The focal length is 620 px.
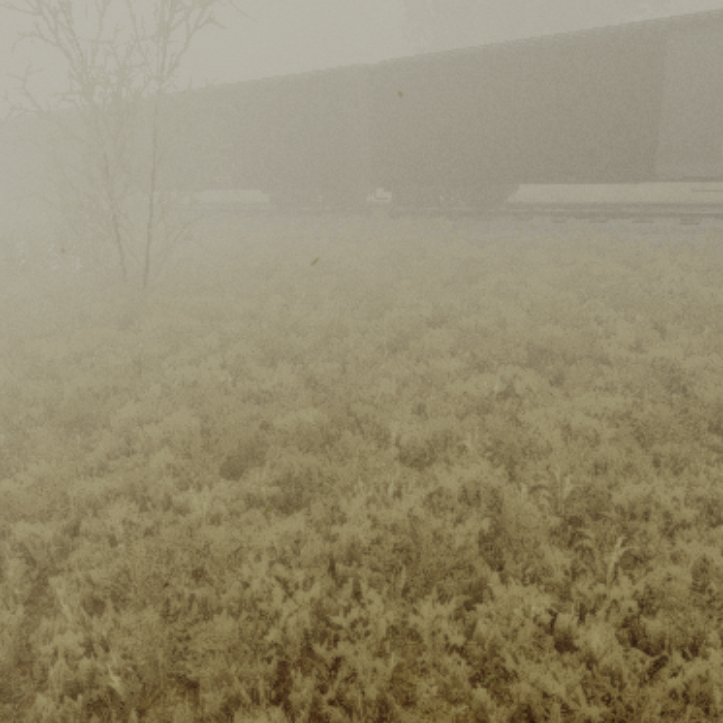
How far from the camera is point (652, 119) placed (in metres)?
16.3

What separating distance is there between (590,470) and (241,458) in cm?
403

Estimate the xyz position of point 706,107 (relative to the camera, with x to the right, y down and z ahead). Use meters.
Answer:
(9.41, -7.16, 18.60)

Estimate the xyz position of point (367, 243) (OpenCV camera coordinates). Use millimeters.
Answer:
(82, -3493, 18130)

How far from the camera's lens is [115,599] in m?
5.96

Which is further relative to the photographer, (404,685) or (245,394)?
(245,394)

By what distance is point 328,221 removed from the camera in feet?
71.2

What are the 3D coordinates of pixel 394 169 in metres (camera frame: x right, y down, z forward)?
(0.96, -6.16, 19.77)

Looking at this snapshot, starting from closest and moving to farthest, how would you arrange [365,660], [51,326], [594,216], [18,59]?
[365,660] → [51,326] → [594,216] → [18,59]

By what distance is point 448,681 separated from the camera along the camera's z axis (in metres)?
5.12

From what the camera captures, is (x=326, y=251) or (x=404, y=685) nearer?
(x=404, y=685)

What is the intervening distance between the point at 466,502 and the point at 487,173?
13725mm

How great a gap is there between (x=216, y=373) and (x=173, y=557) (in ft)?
14.5

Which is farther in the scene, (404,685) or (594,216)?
(594,216)

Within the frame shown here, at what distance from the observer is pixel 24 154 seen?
2821cm

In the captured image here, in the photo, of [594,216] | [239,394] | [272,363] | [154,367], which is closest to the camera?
[239,394]

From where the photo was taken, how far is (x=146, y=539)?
613 centimetres

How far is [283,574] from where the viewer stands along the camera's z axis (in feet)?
18.3

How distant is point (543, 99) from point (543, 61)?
3.20ft

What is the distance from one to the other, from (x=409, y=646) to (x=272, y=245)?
15497 millimetres

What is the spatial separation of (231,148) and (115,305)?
11.4m

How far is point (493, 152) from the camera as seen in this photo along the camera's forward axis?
18247 millimetres

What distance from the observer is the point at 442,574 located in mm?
5787
